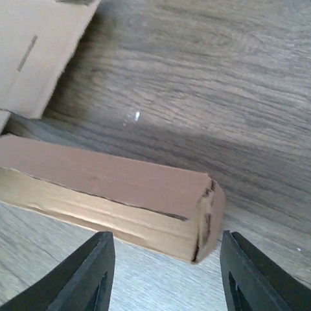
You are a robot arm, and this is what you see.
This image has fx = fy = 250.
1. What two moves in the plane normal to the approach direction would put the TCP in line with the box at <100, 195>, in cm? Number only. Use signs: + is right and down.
[-3.3, 0.0]
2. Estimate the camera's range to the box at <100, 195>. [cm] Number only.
12.5
